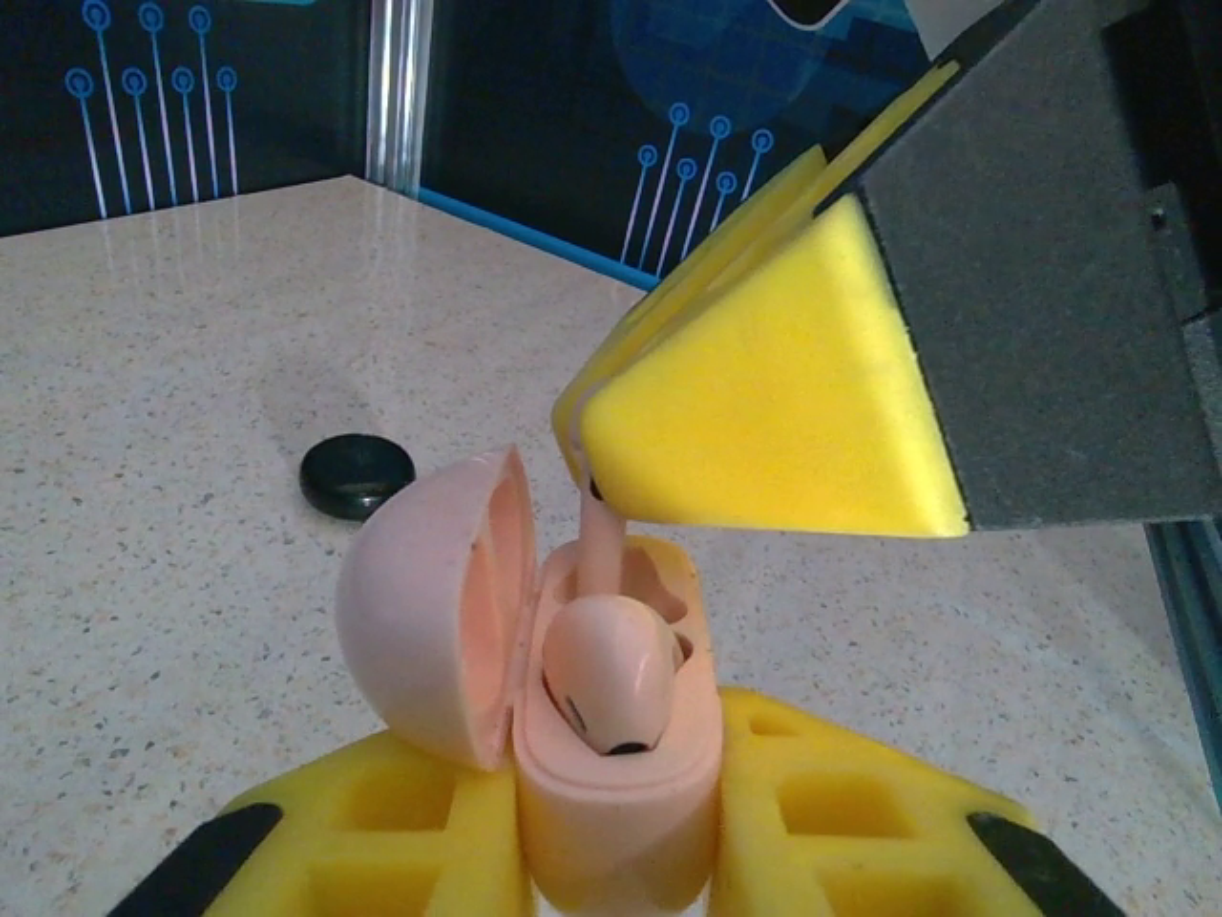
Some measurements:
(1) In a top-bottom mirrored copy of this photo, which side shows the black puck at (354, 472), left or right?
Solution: left
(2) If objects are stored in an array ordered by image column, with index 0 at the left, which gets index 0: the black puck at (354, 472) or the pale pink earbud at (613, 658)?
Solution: the black puck
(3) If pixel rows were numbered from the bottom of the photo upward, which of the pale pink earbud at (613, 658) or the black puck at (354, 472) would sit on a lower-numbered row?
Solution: the pale pink earbud
